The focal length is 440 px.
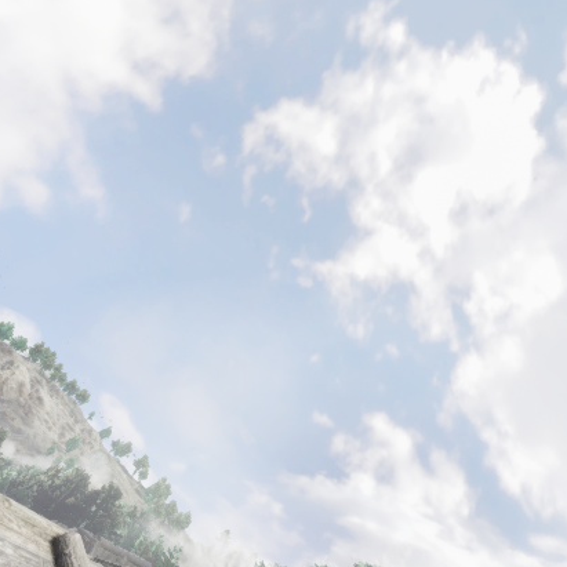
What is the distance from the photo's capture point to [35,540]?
7435 mm

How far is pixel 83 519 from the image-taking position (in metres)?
72.8

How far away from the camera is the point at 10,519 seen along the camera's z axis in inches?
287

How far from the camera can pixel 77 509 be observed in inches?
2877

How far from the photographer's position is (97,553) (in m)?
25.2

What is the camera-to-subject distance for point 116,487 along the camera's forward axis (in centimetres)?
7697

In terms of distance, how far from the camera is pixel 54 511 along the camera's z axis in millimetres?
72843
